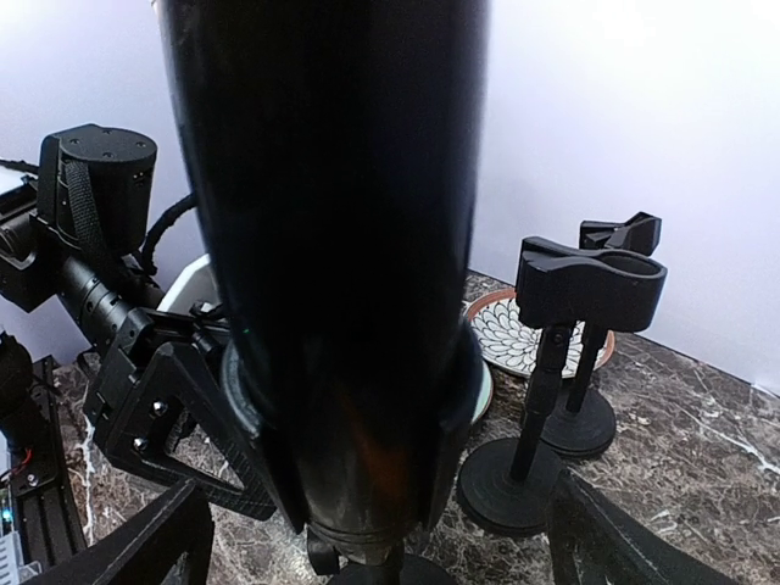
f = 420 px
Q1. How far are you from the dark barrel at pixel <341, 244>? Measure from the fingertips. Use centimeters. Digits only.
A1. 7.4

